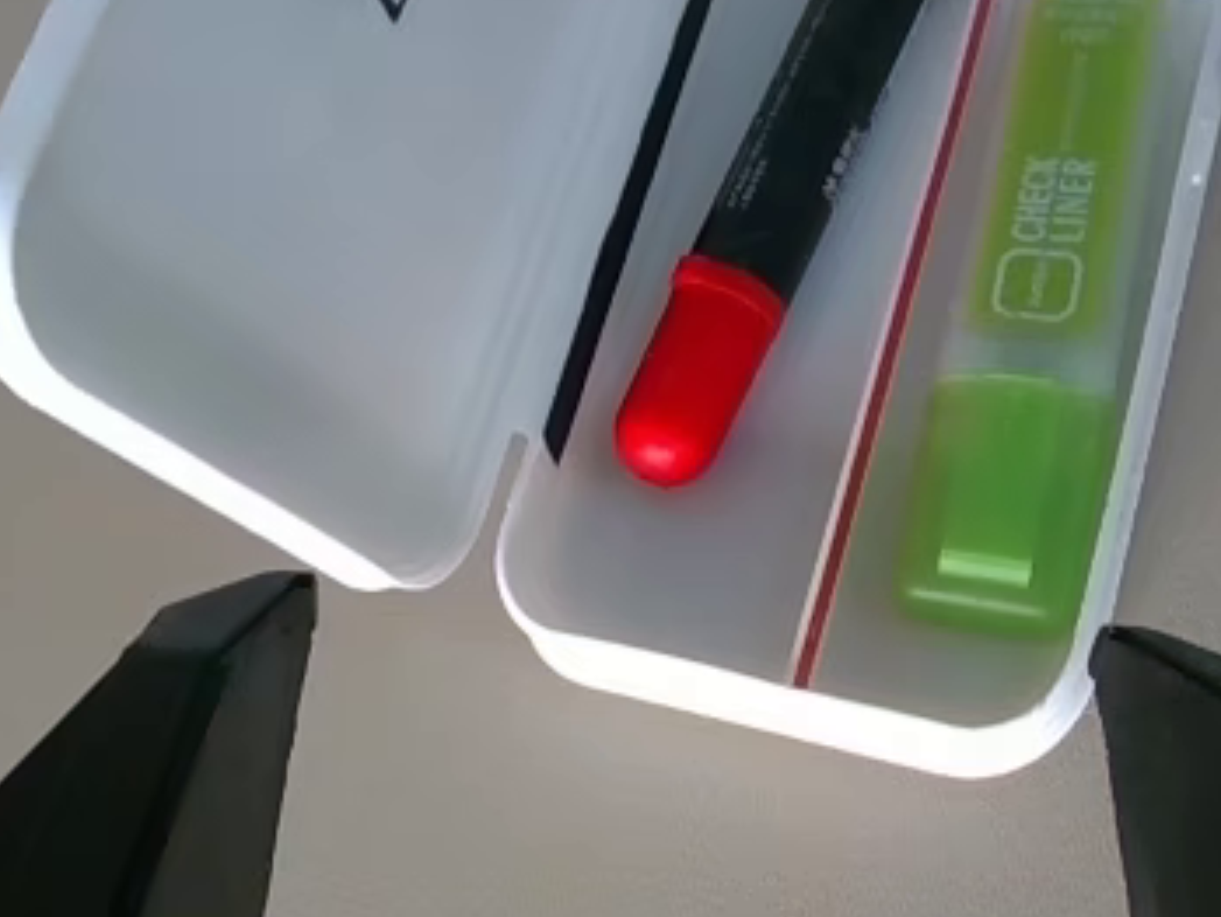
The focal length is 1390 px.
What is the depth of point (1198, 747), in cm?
10.4
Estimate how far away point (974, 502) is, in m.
0.194
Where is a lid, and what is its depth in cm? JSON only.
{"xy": [288, 204], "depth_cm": 17.6}
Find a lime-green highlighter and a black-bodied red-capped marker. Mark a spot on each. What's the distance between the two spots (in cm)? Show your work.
Lime-green highlighter: at (1026, 400), depth: about 19.5 cm
Black-bodied red-capped marker: at (739, 274), depth: about 21.2 cm
Offset across the image: about 4.4 cm
Depth offset = 21.2 - 19.5 = 1.7 cm
Total distance = sqrt(offset across the image^2 + depth offset^2) = sqrt(4.4^2 + 1.7^2) = 4.7 cm
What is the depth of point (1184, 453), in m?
0.201
